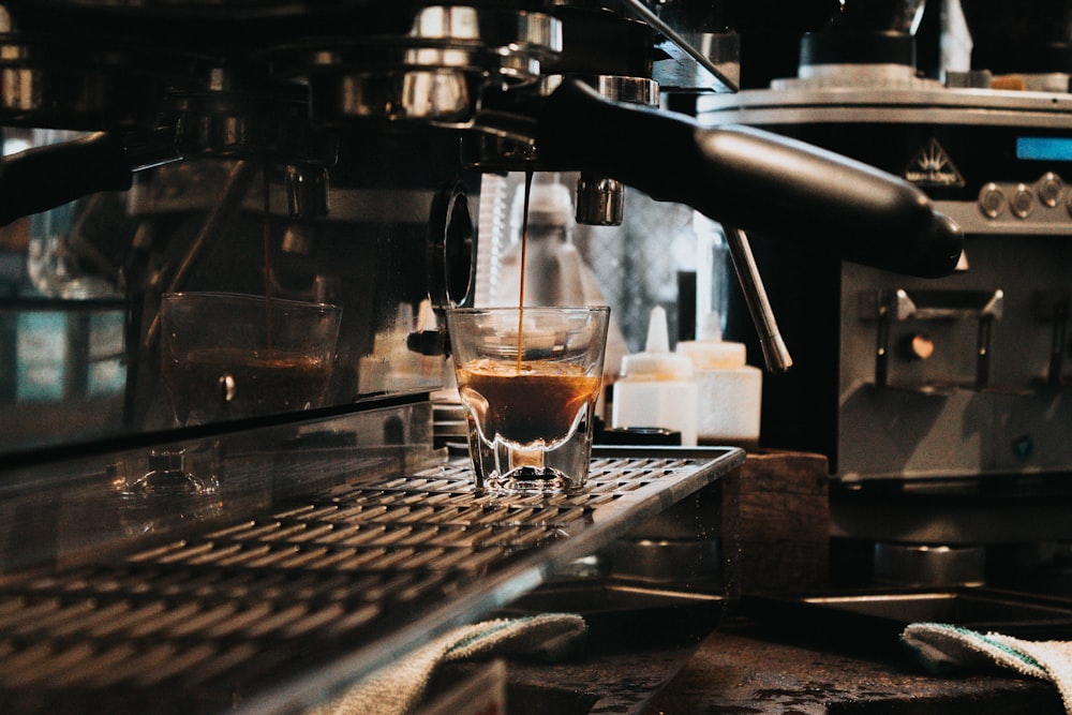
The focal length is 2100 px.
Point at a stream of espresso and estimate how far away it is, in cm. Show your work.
Location: (522, 272)
Edge pixels: (518, 373), (529, 169)
Size in pixels = √((529 - 518)² + (373 - 169)²) = 204 px
Actual size ≈ 10.8 cm
Depth = focal length · actual size / size in pixels = 2100 · 10.8 / 204 = 111.2 cm
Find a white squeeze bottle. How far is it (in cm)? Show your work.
Location: (656, 386)
Edge pixels: (652, 309), (660, 427)
Size in pixels = √((660 - 652)² + (427 - 309)²) = 118 px
Actual size ≈ 8.4 cm
Depth = focal length · actual size / size in pixels = 2100 · 8.4 / 118 = 149.5 cm
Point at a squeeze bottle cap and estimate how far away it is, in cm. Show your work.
Location: (657, 355)
Edge pixels: (655, 380), (659, 306)
Size in pixels = √((659 - 655)² + (380 - 306)²) = 74 px
Actual size ≈ 5.3 cm
Depth = focal length · actual size / size in pixels = 2100 · 5.3 / 74 = 150.4 cm
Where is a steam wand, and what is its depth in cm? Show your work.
Location: (757, 301)
Edge pixels: (731, 226), (783, 371)
Size in pixels = √((783 - 731)² + (371 - 226)²) = 154 px
Actual size ≈ 8.8 cm
Depth = focal length · actual size / size in pixels = 2100 · 8.8 / 154 = 120.0 cm
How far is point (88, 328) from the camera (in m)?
0.916
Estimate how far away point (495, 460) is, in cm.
108.9
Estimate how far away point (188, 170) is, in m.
0.959
